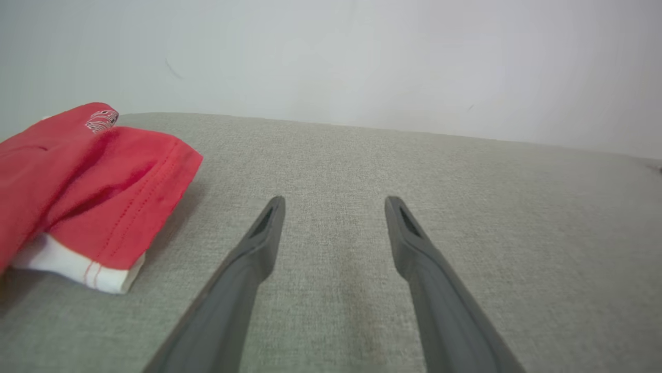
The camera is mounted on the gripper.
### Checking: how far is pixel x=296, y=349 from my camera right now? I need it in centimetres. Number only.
10.4

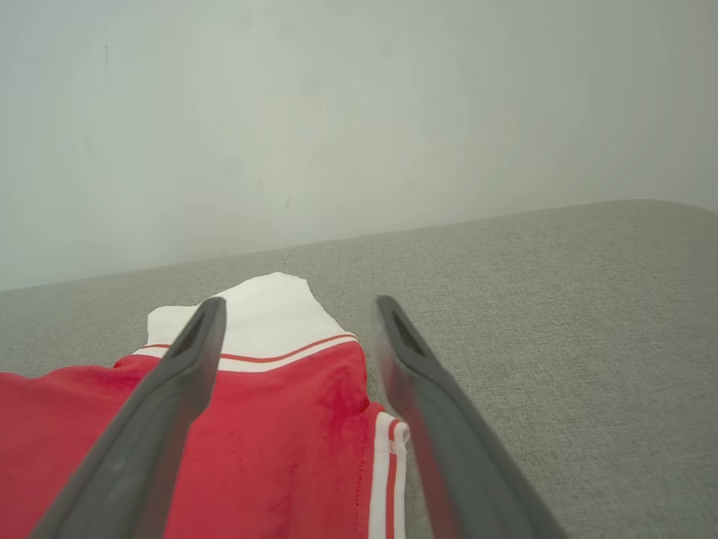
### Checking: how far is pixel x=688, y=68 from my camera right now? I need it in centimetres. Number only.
45.5

